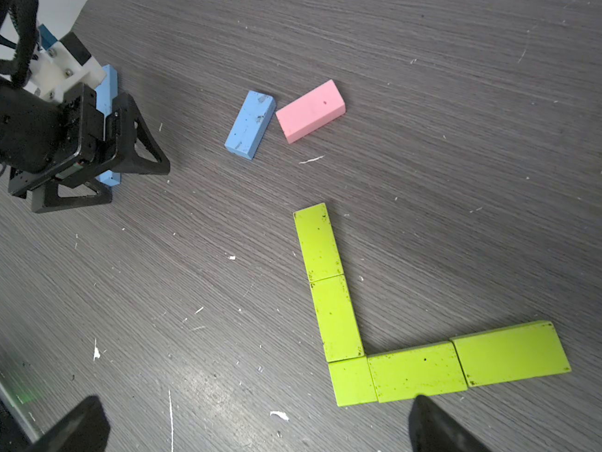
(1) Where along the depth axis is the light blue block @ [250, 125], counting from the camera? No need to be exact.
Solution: 314 millimeters
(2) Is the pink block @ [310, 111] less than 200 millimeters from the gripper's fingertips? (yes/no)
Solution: no
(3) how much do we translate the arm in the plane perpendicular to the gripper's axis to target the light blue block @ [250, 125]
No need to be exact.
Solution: left by 17 millimeters, up by 37 millimeters
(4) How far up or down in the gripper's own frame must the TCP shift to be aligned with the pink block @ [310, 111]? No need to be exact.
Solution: up by 51 millimeters
